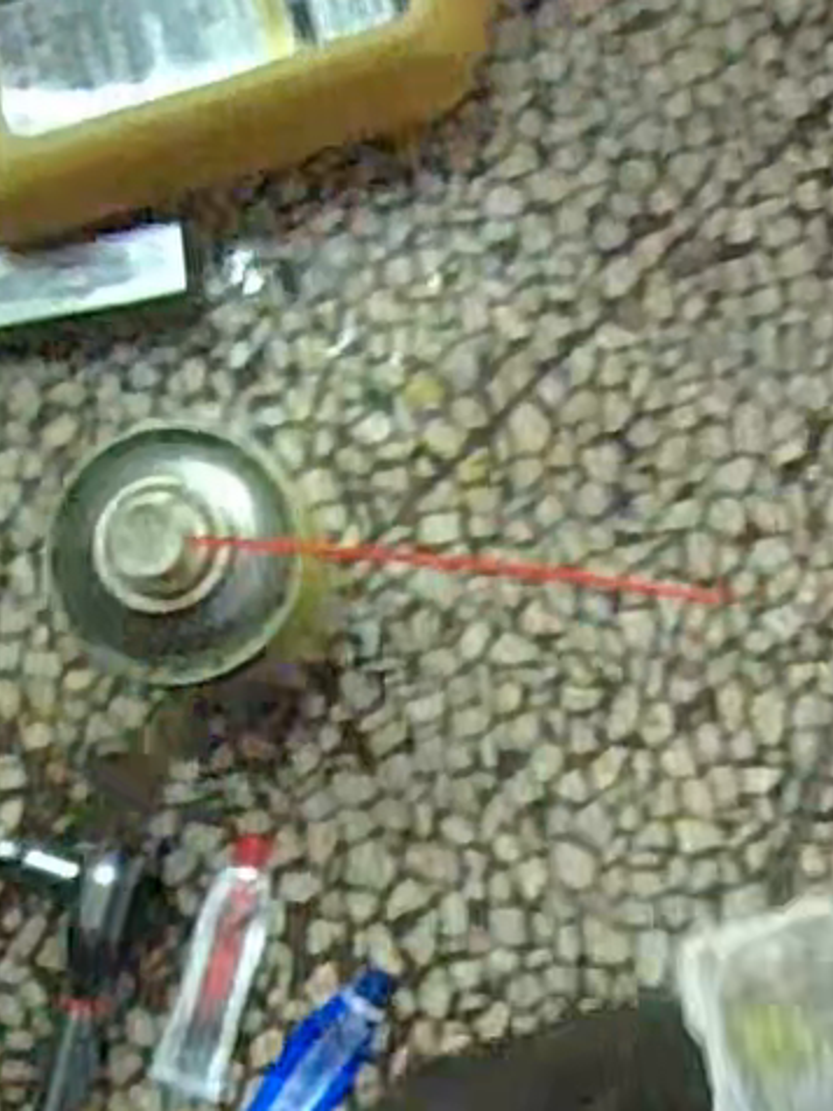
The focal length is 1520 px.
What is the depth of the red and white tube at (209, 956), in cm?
49.5
